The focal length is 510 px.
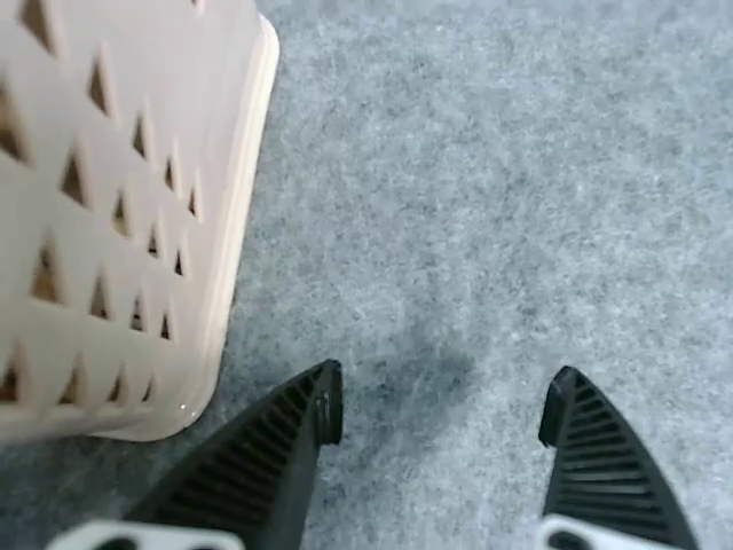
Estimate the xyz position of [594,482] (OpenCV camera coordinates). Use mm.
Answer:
(36, 34, 86)

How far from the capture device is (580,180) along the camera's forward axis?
0.530ft

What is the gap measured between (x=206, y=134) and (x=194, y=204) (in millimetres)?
18

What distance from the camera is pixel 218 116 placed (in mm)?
135

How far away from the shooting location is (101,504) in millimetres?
137

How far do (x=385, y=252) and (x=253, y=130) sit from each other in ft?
0.180

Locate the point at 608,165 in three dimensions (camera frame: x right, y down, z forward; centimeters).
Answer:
(7.2, -3.5, 16.3)

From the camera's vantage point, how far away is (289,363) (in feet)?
0.482

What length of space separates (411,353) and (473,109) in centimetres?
8.1

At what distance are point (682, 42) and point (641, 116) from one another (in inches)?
1.32

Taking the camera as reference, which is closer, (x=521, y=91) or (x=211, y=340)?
(x=211, y=340)

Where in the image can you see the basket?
(127, 218)

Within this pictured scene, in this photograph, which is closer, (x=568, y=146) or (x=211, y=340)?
(x=211, y=340)

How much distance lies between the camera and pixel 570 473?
0.290ft

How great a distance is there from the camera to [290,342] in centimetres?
14.8

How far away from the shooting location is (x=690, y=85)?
171 millimetres

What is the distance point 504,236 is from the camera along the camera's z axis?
6.17 inches

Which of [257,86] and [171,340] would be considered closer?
[171,340]
